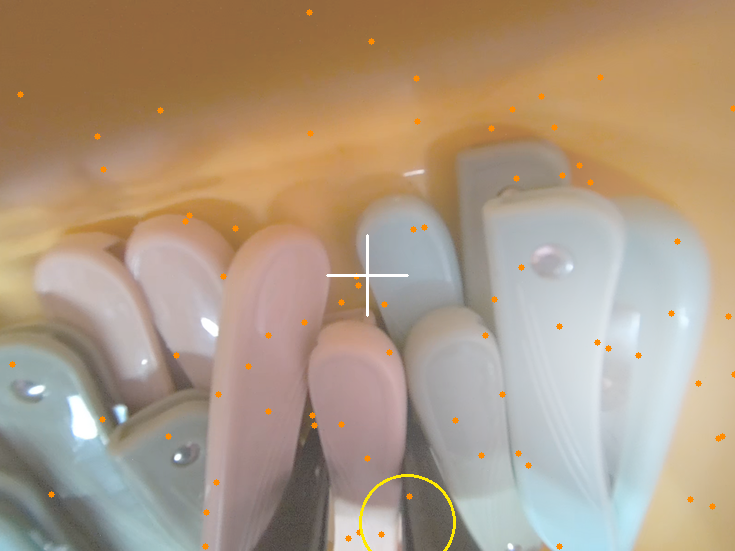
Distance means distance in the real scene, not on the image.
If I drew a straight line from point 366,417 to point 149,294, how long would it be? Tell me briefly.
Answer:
Somewhere around 6.3 cm.
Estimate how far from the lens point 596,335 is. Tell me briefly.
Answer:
Close to 7.1 cm.
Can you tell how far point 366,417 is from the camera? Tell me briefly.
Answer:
Around 7.8 cm.
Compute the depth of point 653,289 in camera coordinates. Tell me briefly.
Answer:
Around 7.2 cm.
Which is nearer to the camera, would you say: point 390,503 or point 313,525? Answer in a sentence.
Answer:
Pretty sure it's point 313,525.
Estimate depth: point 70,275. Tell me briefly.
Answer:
Around 7.3 cm.
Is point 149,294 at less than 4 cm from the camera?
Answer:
No
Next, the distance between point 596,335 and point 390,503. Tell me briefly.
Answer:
Somewhere around 6.5 cm.
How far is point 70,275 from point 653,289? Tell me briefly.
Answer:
Estimated: 13.7 cm.
